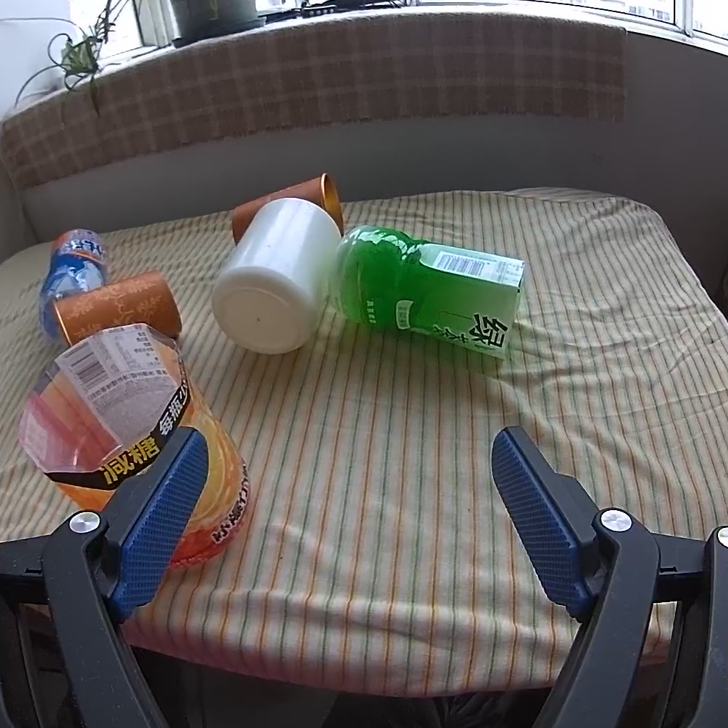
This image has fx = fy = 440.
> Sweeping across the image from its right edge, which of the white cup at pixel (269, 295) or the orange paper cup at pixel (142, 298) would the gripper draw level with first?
the white cup
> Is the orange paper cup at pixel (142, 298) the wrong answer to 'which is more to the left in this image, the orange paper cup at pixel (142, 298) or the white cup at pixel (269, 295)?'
no
